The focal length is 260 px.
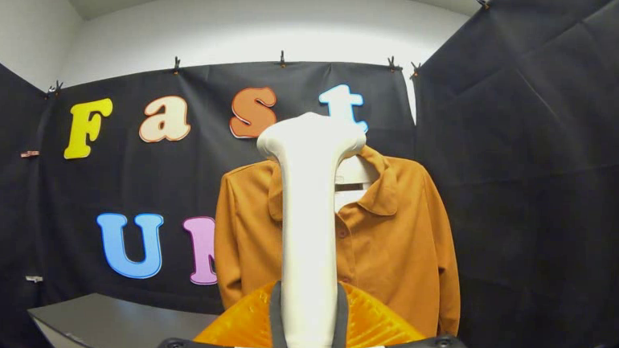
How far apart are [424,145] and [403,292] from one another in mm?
951

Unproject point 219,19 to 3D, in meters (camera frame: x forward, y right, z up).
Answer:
(1.214, -0.529, 1.026)

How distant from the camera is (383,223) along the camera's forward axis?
45.7 cm

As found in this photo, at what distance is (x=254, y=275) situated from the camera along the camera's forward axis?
418 millimetres

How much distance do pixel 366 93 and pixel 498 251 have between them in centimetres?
98.2

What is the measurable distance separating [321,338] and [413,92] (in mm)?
1453

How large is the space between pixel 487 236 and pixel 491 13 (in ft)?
2.962

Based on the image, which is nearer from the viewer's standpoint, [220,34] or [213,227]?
[213,227]

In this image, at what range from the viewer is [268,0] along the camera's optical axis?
1.312 m

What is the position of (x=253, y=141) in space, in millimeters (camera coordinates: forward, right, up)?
(1054, -229, 150)

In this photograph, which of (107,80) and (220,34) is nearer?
(107,80)

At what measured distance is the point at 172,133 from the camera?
3.248ft

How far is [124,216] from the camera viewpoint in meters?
0.870

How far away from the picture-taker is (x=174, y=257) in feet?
2.904

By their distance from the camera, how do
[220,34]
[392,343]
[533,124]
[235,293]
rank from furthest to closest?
[220,34], [533,124], [235,293], [392,343]

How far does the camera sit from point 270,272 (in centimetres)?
42.2

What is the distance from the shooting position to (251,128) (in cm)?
106.0

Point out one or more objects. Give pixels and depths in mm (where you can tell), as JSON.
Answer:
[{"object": "garment steamer", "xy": [307, 230], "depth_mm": 132}, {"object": "grey counter", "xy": [112, 327]}, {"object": "orange-brown button-front shirt", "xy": [389, 245], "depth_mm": 447}]
